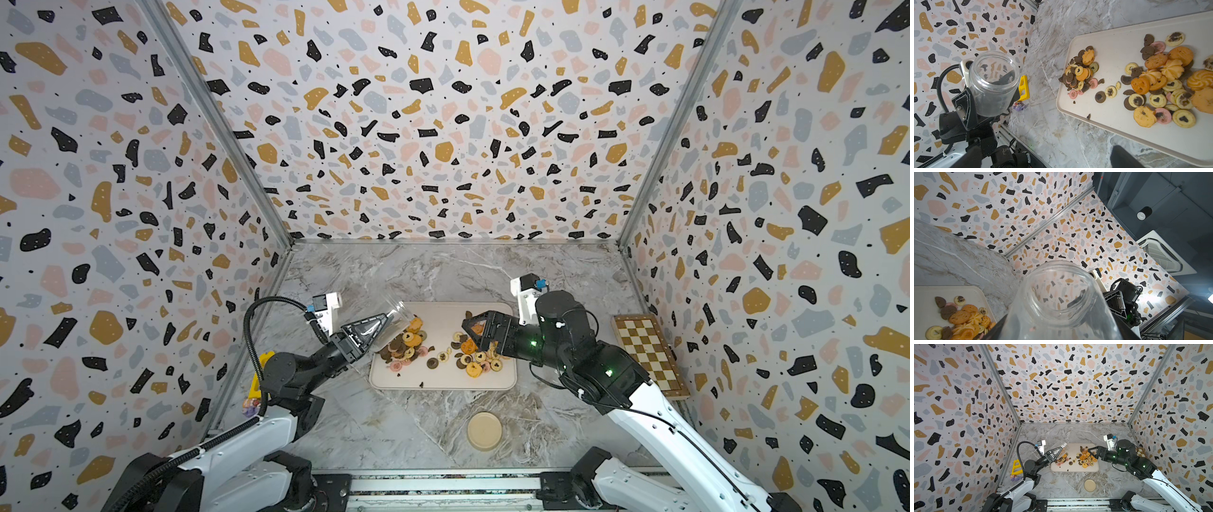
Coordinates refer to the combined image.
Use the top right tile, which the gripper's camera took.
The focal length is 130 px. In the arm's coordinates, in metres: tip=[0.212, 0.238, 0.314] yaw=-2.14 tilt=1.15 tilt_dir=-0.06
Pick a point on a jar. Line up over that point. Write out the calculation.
Jar: at (993, 82)
Where the gripper would land: (1153, 150)
Gap right in the image ≈ -0.131 m
Gap up in the image ≈ 0.093 m
Image right, in the arm's axes = (cos(yaw), sin(yaw)) = (cos(-2.14), sin(-2.14)) = (-0.539, -0.842)
Image up, in the arm's axes = (-sin(yaw), cos(yaw)) = (0.842, -0.539)
Move = gap right × image right + gap up × image up = -0.131 × (-0.539, -0.842) + 0.093 × (0.842, -0.539) = (0.149, 0.060) m
Goal = tip + move = (0.212, 0.238) + (0.149, 0.060) = (0.361, 0.298) m
Length of the move = √(0.149² + 0.060²) = 0.161 m
Lined up to begin with (within 0.02 m)? 0.161 ≥ 0.02, so no
